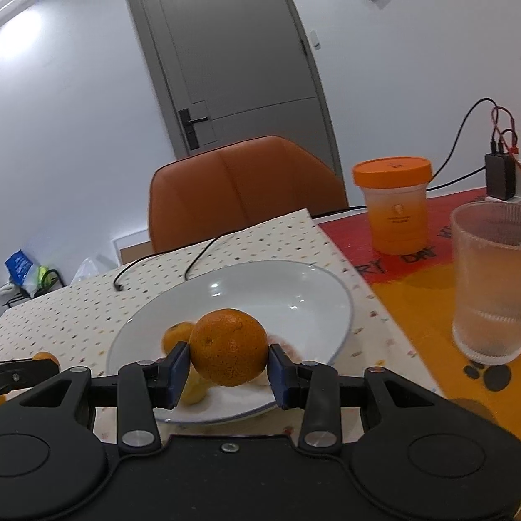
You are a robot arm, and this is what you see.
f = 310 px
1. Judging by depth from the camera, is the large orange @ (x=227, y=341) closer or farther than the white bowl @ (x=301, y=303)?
closer
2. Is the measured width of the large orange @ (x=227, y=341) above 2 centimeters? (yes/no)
yes
